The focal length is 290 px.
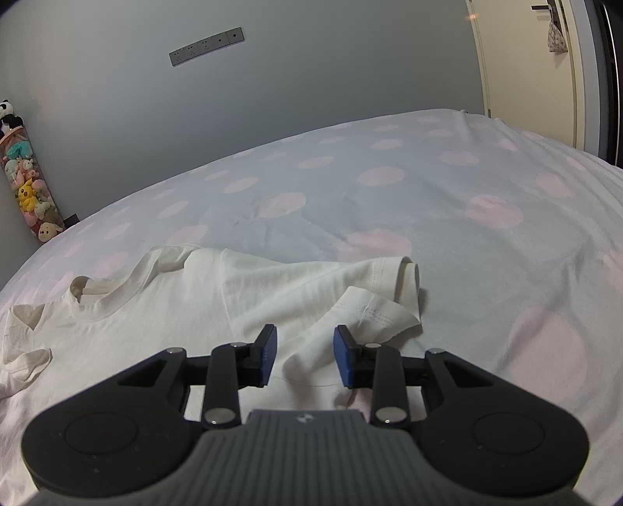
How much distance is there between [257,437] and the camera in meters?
0.049

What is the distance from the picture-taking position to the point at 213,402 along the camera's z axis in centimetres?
6.2

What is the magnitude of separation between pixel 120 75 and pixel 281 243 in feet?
4.929

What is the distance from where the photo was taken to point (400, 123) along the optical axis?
68.6cm

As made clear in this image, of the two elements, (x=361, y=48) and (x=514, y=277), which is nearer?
(x=514, y=277)

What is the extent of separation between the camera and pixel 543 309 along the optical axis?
16.4 centimetres

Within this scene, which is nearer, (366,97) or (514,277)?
(514,277)

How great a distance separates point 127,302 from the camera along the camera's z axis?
323 millimetres

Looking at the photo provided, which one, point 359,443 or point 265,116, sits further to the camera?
point 265,116

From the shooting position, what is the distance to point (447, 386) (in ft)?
0.213

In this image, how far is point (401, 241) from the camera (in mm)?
279

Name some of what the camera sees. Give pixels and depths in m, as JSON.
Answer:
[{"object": "polka-dot bedsheet", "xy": [389, 179], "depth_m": 0.404}, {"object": "sleeve", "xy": [374, 308], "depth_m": 0.171}]

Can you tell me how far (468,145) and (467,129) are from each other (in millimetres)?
132

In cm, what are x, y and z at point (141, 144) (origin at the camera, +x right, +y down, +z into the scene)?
(-86.8, -62.8, 124.4)

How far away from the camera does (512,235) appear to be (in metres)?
0.238

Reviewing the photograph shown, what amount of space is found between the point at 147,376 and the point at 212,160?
1440mm

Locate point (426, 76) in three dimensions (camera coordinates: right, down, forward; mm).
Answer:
(656, -1022, 1228)

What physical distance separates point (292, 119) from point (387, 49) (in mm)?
642
